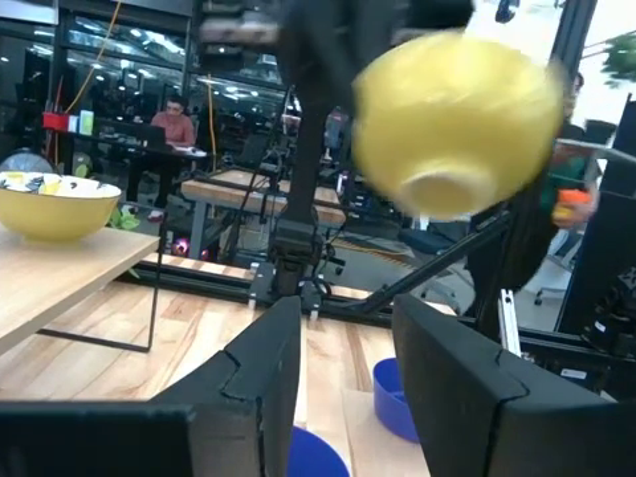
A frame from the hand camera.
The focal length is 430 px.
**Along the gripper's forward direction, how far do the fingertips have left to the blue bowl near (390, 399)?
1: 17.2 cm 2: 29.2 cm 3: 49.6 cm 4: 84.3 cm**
2: 29.2 cm

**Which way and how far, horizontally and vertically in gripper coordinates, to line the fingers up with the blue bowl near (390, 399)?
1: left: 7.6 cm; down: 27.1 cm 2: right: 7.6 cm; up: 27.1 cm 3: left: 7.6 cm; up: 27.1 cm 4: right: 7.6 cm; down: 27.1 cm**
4: right: 7.6 cm; down: 27.1 cm

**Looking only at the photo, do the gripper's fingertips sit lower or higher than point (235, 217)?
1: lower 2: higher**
1: lower

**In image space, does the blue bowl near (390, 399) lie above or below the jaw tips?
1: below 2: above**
1: below

